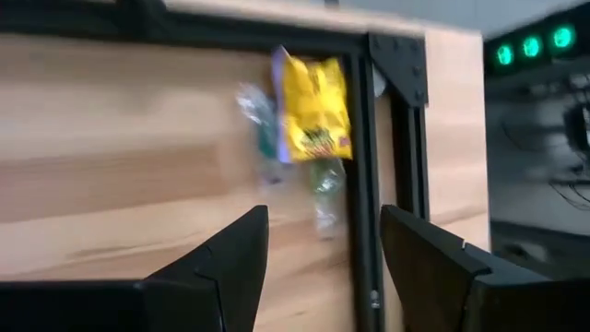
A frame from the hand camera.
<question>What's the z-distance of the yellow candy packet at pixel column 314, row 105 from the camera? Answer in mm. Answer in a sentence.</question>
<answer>The yellow candy packet at pixel column 314, row 105 is at a depth of 204 mm.</answer>
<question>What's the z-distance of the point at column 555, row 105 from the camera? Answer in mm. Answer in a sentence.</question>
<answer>The point at column 555, row 105 is at a depth of 1747 mm.</answer>
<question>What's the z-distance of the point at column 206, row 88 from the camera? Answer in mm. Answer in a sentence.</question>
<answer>The point at column 206, row 88 is at a depth of 200 mm.</answer>
